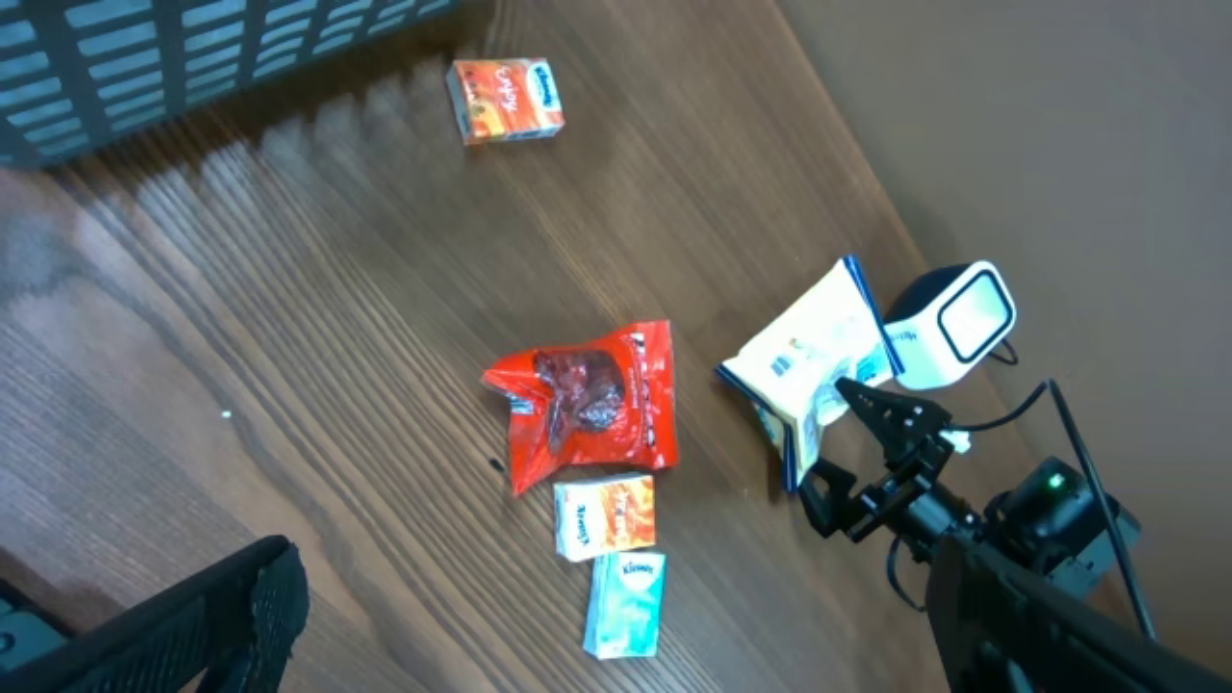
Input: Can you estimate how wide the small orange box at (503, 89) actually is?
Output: 75 mm
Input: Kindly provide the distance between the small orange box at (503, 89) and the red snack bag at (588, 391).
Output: 219 mm
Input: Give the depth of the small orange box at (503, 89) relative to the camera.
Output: 436 mm
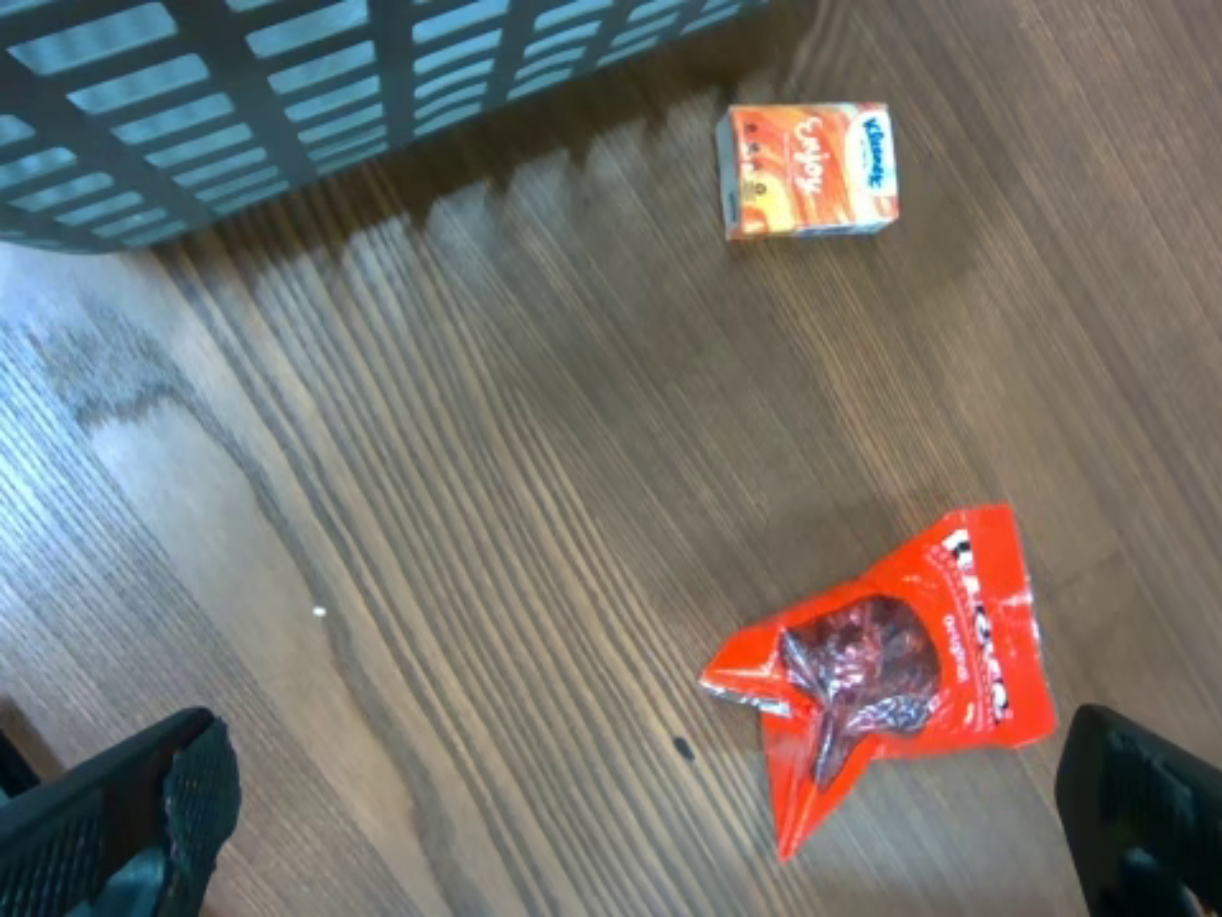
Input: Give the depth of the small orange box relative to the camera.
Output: 346 mm
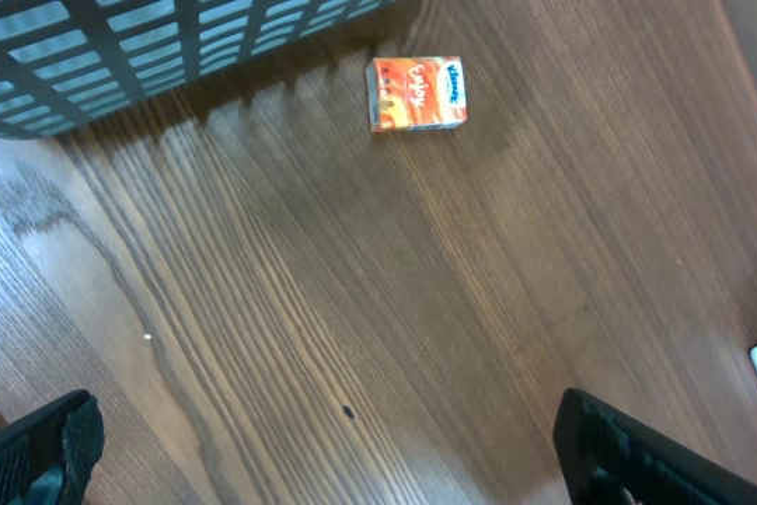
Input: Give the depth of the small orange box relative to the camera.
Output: 346 mm
